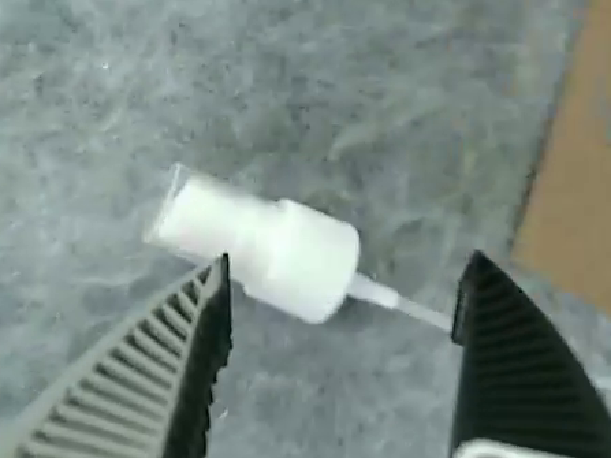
The distance between the camera and the spot at (107, 67) comes out to 12.9 cm.
The distance between the camera and the spot at (324, 337) comes out to 15.2 cm.
The distance between the camera and the spot at (312, 153) comes out to 14.2 cm.
The distance between the camera and the spot at (263, 4) comes out to 13.6 cm.
The distance between the camera and the spot at (70, 127) comes out to 13.0 cm.
The distance between the camera and the spot at (112, 179) comes out to 13.4 cm.
The spot at (70, 127) lies at a distance from the spot at (324, 337) of about 7.6 cm.
The camera is separated from the spot at (284, 391) by 15.3 cm.
